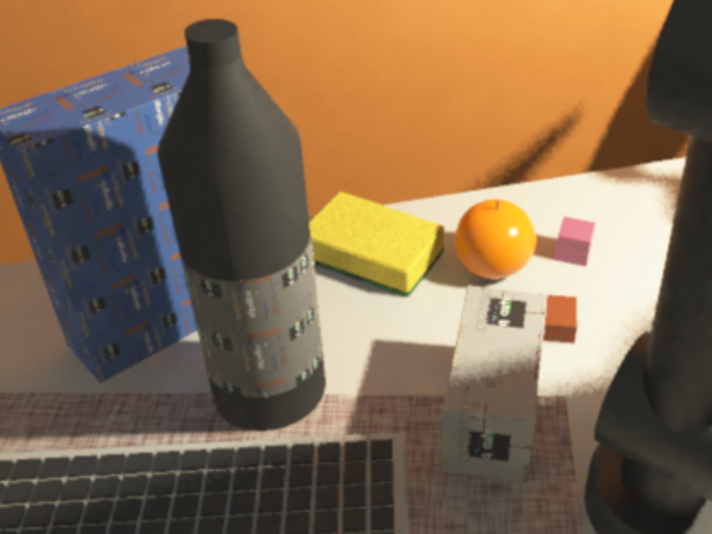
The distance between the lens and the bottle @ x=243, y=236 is 569 mm.
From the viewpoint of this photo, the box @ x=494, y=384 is 623 mm away.
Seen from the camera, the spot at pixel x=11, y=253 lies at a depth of 1126 mm.
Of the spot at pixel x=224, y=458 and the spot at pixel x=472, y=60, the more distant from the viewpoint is the spot at pixel x=472, y=60.
